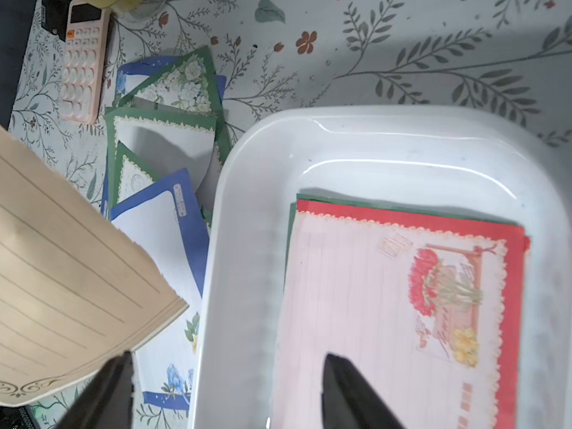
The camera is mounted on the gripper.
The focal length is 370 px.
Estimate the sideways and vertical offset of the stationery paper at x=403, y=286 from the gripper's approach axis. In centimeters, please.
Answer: Right 9.5 centimeters, down 6.0 centimeters.
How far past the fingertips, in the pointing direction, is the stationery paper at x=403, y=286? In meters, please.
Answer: Approx. 0.095 meters.
